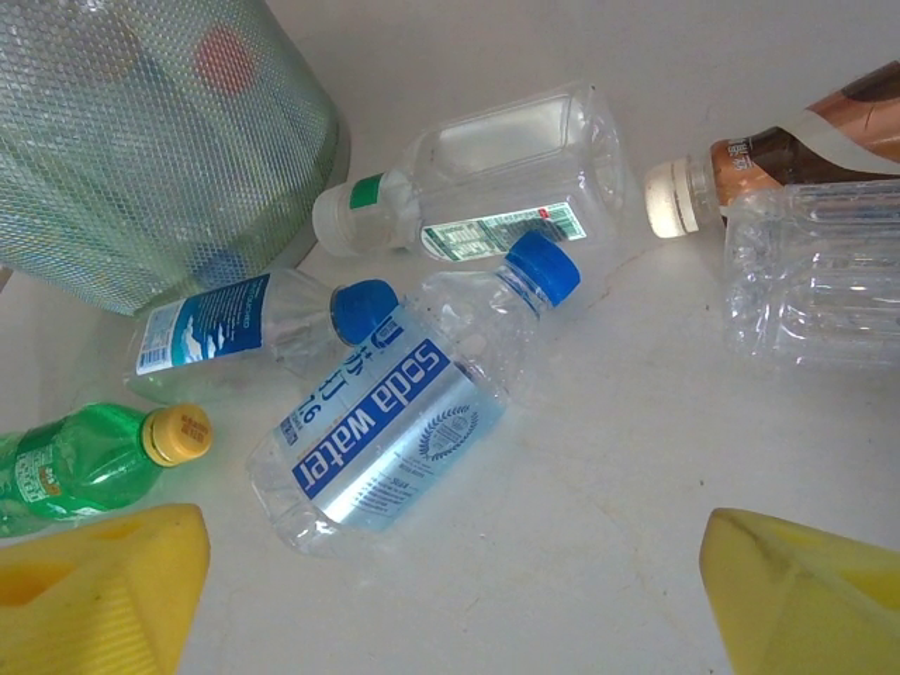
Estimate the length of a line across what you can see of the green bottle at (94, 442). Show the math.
Real span ≈ 5.6 cm
Edges: (85, 407), (113, 507)
Span in the image = √((113 − 85)² + (507 − 407)²) = 104 px
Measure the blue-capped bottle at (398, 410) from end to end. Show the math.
Real span ≈ 15.9 cm
Edges: (277, 531), (561, 250)
Span in the image = √((561 − 277)² + (531 − 250)²) = 400 px
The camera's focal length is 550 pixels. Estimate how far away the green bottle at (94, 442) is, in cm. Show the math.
Depth = focal length × real span ÷ span in the image = 550 × 5.6 ÷ 104 = 29.6 cm
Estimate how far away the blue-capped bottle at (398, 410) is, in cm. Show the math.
Depth = focal length × real span ÷ span in the image = 550 × 15.9 ÷ 400 = 21.9 cm
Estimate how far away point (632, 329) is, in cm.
24.4
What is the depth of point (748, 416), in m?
0.210
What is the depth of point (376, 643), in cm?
23.5
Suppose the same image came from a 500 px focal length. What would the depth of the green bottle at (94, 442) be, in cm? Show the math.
Depth = focal length × real span ÷ span in the image = 500 × 5.6 ÷ 104 = 26.9 cm
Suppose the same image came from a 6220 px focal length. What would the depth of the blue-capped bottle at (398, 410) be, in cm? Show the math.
Depth = focal length × real span ÷ span in the image = 6220 × 15.9 ÷ 400 = 247.2 cm
